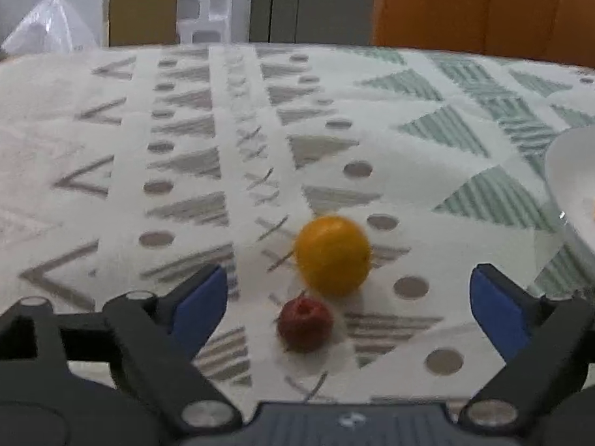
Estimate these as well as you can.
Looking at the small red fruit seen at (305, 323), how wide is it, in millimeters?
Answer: approximately 25 millimeters
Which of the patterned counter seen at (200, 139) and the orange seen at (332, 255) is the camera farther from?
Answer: the patterned counter
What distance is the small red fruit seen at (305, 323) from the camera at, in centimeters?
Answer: approximately 19.8 centimeters
